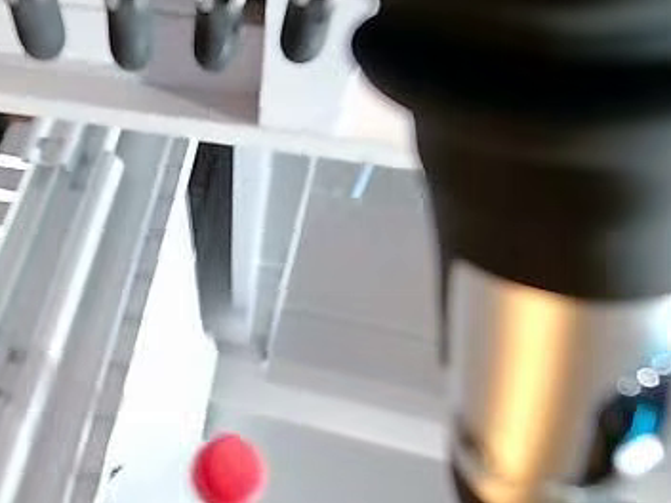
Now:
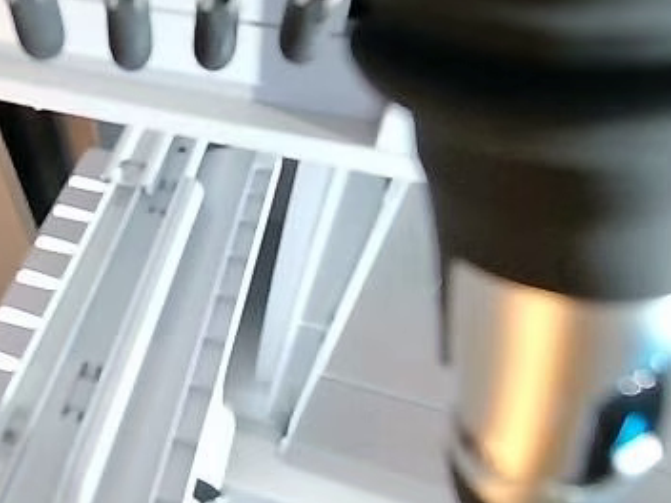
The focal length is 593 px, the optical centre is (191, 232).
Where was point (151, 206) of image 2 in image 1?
[72, 182]
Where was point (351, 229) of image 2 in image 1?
[285, 177]
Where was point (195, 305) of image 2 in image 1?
[115, 282]
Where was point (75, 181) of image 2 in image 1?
out of view
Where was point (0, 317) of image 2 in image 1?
out of view
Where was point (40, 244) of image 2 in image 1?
out of view
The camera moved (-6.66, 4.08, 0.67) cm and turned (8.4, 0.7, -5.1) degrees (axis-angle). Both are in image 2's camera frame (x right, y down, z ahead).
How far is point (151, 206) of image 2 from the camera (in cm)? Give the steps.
Match in image 1: (72, 182)
Lens distortion: small
With the camera's turn undone = (72, 182) rotated by (-8.4, -0.7, 5.1) degrees = (66, 258)
Parallax in x = 66 - 151 = -85 px
Pixels from centre = 66 - 191 = -125 px
Depth = (focal length × move right - pixels from centre × move ahead) / parallax = (593 × (-6.66) - (-125) × 0.67) / (-85) = (-3949.38 - (-83.75)) / (-85) = -3865.63 / (-85) = 45.5 cm
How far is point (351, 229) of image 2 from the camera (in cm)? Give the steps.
Match in image 1: (285, 177)
Lens distortion: small
With the camera's turn undone = (285, 177) rotated by (-8.4, -0.7, 5.1) degrees = (278, 272)
Parallax in x = 278 - 351 = -73 px
Pixels from centre = 278 - 191 = 87 px
Depth = (focal length × move right - pixels from centre × move ahead) / parallax = (593 × (-6.66) - 87 × 0.67) / (-73) = (-3949.38 - 58.29) / (-73) = -4007.67 / (-73) = 54.9 cm
